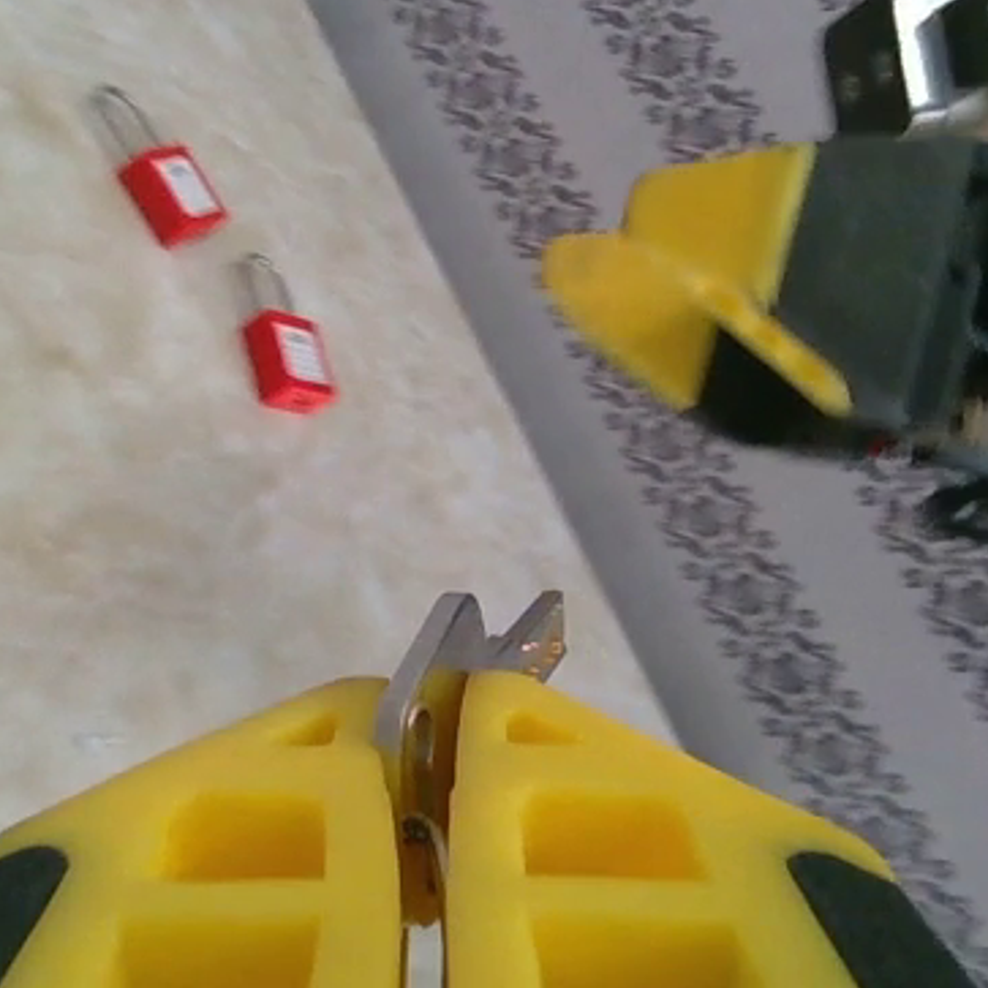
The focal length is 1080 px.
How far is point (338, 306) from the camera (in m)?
0.633
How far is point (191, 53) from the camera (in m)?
0.638
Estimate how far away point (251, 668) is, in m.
0.433
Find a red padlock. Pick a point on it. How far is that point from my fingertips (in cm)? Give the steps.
Where the fingertips would meet: pixel (423, 737), depth ≈ 9.4 cm
Red padlock: pixel (164, 180), depth ≈ 51.5 cm
Forward = object depth - fingertip depth = 51.5 - 9.4 = 42.1 cm
Right of the fingertips ≈ -12.1 cm
Down from the fingertips ≈ -11.4 cm
Straight-line distance = √(forward² + right² + down²) = √(42.1² + (-12.1)² + (-11.4)²) = 45.3 cm
